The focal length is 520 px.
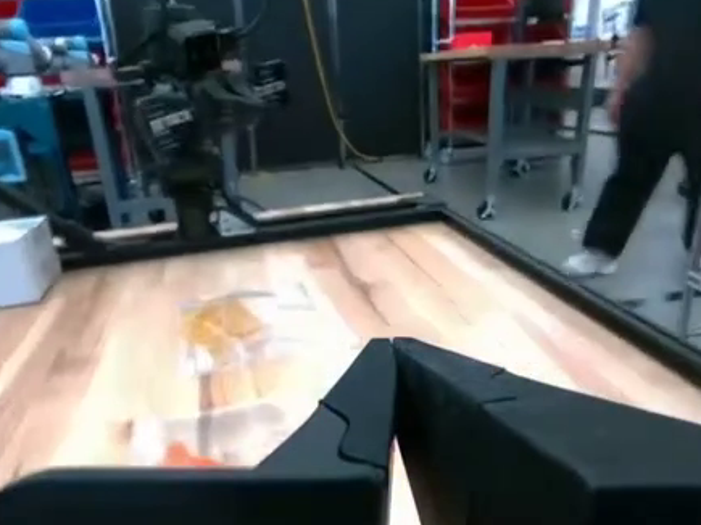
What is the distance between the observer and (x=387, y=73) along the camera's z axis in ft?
11.180

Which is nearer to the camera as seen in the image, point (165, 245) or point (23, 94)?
point (165, 245)

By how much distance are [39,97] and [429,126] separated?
235.7 cm

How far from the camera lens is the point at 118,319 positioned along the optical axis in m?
0.539

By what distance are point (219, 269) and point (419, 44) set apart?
316.4 centimetres

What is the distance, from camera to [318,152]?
3.393 meters

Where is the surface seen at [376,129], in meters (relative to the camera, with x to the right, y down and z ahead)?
(0.170, -0.886, 3.502)

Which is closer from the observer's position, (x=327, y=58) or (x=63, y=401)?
(x=63, y=401)

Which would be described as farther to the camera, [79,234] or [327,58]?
[327,58]

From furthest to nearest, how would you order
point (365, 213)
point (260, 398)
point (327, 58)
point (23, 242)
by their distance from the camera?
point (327, 58)
point (365, 213)
point (23, 242)
point (260, 398)

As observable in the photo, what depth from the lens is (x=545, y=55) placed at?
2817mm

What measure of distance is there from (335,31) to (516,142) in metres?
1.350

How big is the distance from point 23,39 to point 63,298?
2.401m

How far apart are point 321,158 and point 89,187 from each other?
147.2 cm

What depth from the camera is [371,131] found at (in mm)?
3497

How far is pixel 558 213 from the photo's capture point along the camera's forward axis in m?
3.102

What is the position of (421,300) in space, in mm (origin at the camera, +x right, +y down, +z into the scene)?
(74, 40, 547)

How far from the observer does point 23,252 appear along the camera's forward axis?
582mm

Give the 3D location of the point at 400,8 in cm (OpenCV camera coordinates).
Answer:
(31.3, -159.9, 330.6)

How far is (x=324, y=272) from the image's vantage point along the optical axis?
628 mm

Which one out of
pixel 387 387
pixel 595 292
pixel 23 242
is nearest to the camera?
pixel 387 387

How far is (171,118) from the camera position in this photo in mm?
534

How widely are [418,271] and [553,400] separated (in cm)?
55.4
